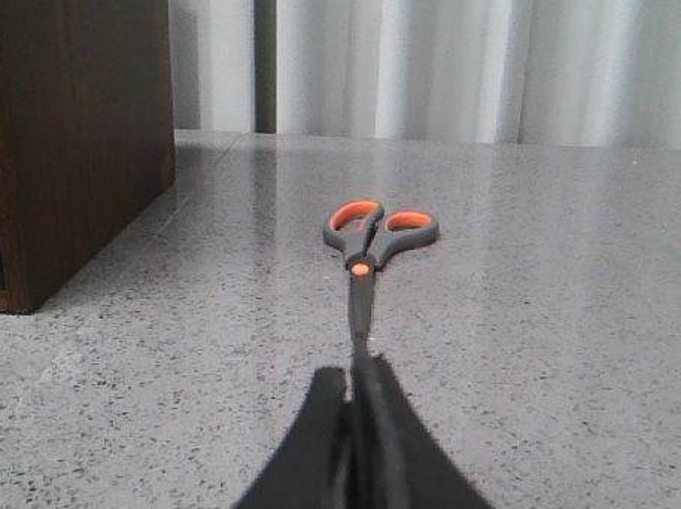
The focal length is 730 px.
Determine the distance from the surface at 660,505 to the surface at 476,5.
0.577 m
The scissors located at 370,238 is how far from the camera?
0.493 m
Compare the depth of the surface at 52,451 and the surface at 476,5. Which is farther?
the surface at 476,5
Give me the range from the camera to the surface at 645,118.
0.777 m
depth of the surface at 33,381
0.327 m
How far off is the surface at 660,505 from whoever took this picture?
0.267 m
